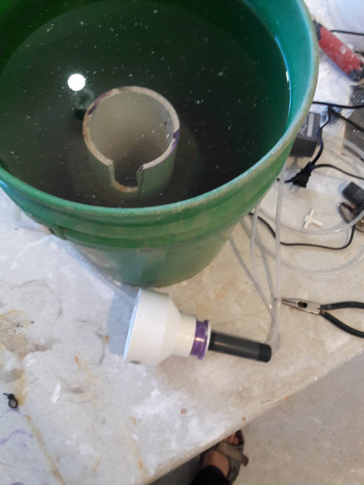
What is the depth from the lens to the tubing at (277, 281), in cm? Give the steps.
Edges: (280, 171), (274, 352)
True size across the line of sight ~ 26.1 cm
Size in the image = sqrt((280 - 274)**2 + (352 - 171)**2) = 181 px
Focal length ~ 390 px
Distance = focal length * true size / size in the image = 390 * 26.1 / 181 = 56.2 cm
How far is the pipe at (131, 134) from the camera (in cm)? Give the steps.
Edges: (132, 85), (131, 201)
True size across the line of sight ~ 12.4 cm
Size in the image = sqrt((132 - 131)**2 + (201 - 85)**2) = 116 px
Distance = focal length * true size / size in the image = 390 * 12.4 / 116 = 41.7 cm
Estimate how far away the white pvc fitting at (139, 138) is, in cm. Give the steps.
Edges: (130, 85), (130, 200)
True size across the line of sight ~ 12.4 cm
Size in the image = 200 - 85 = 115 px
Distance = focal length * true size / size in the image = 390 * 12.4 / 115 = 42.1 cm
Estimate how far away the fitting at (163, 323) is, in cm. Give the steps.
Edges: (153, 291), (153, 365)
True size across the line of sight ~ 10.6 cm
Size in the image = 365 - 291 = 74 px
Distance = focal length * true size / size in the image = 390 * 10.6 / 74 = 55.9 cm
